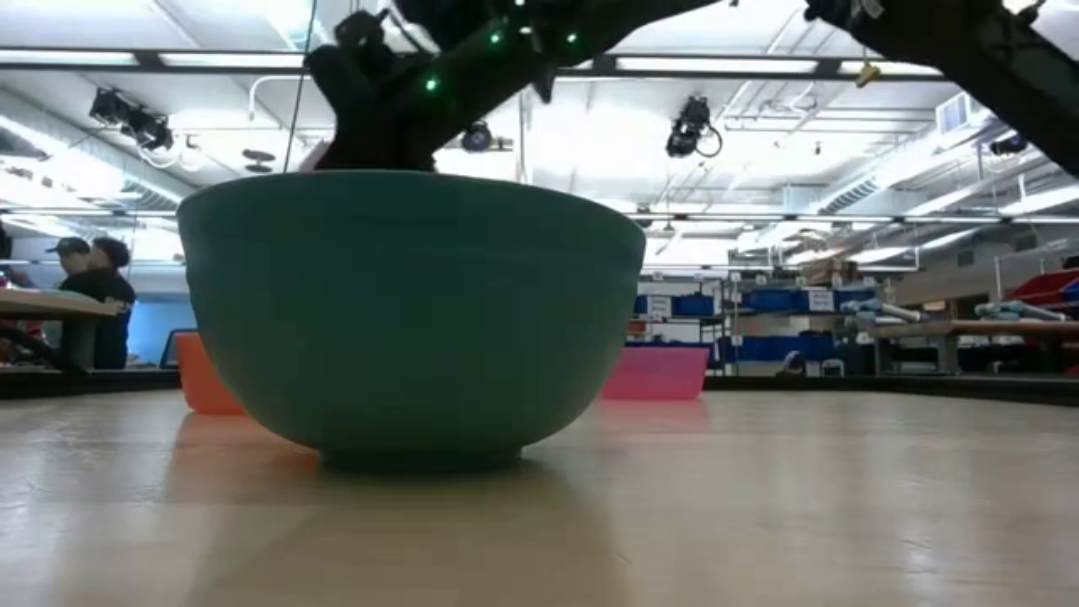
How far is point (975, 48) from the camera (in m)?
0.38
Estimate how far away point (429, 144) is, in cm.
42.7
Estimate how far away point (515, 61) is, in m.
0.41
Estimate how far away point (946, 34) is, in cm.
38.5
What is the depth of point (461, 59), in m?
0.41
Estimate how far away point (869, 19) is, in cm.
41.6
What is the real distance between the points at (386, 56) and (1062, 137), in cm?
48.5
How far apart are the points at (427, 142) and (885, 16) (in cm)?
35.2
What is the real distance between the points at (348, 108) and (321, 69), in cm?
3.2
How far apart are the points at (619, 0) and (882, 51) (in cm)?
21.5
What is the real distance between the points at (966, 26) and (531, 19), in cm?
30.1
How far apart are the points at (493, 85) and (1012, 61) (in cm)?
35.9
